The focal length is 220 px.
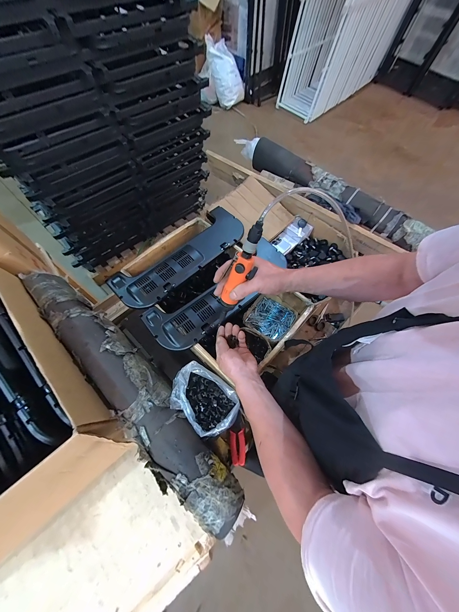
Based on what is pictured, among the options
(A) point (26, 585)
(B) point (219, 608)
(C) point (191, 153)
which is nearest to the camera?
(A) point (26, 585)

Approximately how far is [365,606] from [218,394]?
0.419 meters

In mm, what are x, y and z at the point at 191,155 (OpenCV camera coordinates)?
(-276, -1104, 1603)

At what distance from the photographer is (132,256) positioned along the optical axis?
166.9 centimetres

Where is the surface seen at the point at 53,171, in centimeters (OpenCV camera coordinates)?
(-81.3, -62.1, 101.1)

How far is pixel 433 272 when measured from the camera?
33.5 cm

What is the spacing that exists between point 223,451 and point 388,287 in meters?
0.637

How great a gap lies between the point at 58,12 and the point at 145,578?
171.8 cm

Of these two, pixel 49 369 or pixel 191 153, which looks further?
pixel 191 153

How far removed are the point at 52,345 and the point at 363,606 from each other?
70.4 cm

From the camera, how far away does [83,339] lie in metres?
0.580

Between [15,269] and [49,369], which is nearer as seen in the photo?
[49,369]

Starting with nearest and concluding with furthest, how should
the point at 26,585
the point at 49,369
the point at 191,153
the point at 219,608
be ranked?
1. the point at 49,369
2. the point at 26,585
3. the point at 219,608
4. the point at 191,153

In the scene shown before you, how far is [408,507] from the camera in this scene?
0.176 meters

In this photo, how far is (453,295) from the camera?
0.248m

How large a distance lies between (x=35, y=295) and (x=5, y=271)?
0.096 m

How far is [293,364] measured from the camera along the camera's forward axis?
0.546 metres

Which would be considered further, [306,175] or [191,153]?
[191,153]

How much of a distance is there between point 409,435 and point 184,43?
1.725 metres

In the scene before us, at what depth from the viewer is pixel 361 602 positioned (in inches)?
7.32

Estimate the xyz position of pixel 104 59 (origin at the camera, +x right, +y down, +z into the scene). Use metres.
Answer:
(-0.498, -0.979, 0.866)

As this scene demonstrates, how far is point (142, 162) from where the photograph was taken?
121.9cm

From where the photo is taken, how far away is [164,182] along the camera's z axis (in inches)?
66.93
